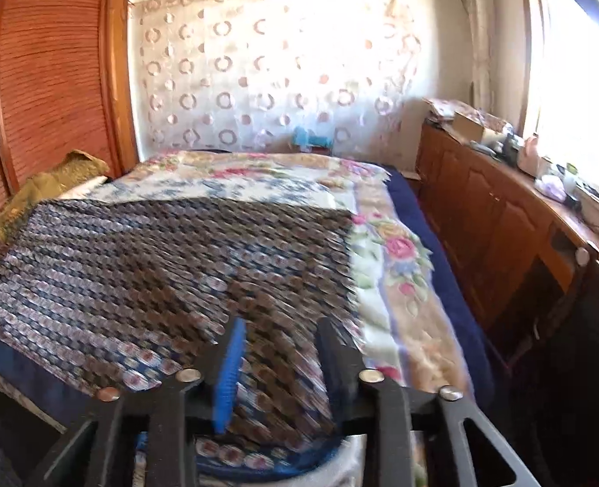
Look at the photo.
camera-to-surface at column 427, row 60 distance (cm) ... 157
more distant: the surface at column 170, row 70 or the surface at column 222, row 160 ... surface at column 170, row 70
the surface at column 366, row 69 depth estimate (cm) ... 169
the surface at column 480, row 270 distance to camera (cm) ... 113
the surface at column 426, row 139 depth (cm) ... 184
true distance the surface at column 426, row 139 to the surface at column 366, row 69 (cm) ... 70
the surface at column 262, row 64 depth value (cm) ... 173
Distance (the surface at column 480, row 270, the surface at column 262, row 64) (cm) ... 199
